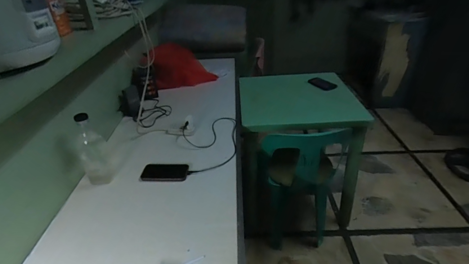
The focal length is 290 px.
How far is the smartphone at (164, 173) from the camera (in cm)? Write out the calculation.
Edge pixels: (141, 172), (188, 172)
Physical size across the line of sight: about 16.8 cm
Apparent size = 188 - 141 = 47 px
Distance = focal length * physical size / apparent size = 290 * 16.8 / 47 = 103.7 cm
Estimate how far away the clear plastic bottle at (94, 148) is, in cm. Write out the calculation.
Edge pixels: (80, 112), (103, 184)
Physical size across the line of sight: about 25.0 cm
Apparent size = sqrt((103 - 80)^2 + (184 - 112)^2) = 76 px
Distance = focal length * physical size / apparent size = 290 * 25.0 / 76 = 95.4 cm
